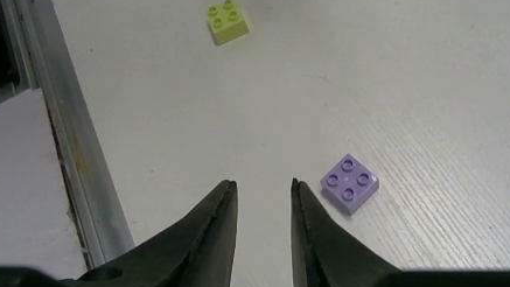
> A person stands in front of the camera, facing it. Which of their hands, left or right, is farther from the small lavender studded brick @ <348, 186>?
right
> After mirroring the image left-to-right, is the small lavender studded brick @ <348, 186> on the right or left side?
left
